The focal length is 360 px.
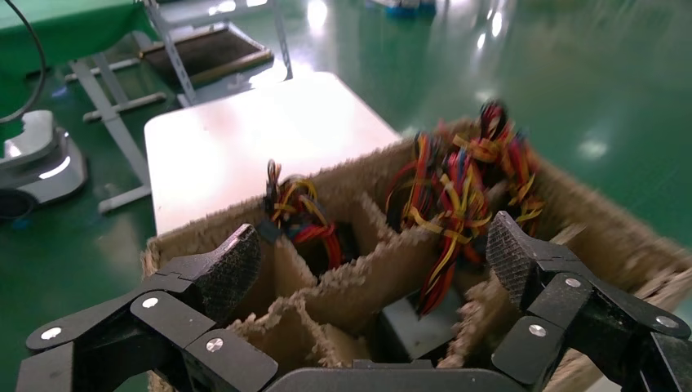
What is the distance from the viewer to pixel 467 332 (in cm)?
28.0

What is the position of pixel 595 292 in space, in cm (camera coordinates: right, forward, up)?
(6.8, 9.8, -2.6)

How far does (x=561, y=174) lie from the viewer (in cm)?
36.2

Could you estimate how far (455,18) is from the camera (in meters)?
3.038

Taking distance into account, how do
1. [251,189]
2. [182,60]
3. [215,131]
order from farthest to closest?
[182,60] > [215,131] > [251,189]

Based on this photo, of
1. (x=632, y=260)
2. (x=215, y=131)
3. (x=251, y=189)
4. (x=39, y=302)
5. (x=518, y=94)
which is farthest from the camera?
(x=518, y=94)

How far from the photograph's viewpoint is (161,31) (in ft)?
4.297

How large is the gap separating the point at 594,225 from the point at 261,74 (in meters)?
1.704

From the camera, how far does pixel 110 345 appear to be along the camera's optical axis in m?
0.083

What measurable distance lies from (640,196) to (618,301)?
6.082ft

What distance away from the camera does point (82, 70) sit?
1.278 metres

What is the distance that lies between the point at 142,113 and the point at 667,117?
3080 mm

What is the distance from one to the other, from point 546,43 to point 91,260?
121.80 inches

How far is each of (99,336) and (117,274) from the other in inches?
63.42

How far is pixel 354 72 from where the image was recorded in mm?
2451

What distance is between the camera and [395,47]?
8.846ft

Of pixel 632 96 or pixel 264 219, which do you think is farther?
pixel 632 96

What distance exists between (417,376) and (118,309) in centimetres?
7.5

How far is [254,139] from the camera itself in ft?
3.041

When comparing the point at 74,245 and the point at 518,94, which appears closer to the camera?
the point at 74,245

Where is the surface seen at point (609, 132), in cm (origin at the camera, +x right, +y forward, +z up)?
(135.9, 183.8, 35.0)

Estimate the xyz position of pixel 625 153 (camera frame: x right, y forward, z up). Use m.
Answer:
(1.346, 1.717, 0.228)

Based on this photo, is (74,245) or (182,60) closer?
(74,245)
